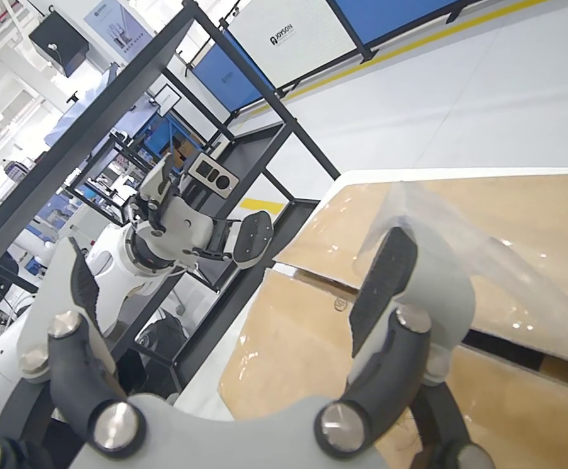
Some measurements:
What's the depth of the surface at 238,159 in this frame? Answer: Approximately 32.1 inches.
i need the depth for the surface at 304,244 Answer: Approximately 12.1 inches.
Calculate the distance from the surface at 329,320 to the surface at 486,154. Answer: Approximately 48.5 inches.
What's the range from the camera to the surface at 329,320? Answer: Approximately 9.8 inches.
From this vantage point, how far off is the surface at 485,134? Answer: Approximately 49.1 inches.
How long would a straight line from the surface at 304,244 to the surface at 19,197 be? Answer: Approximately 20.5 inches.
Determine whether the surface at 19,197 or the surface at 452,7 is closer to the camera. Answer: The surface at 19,197.
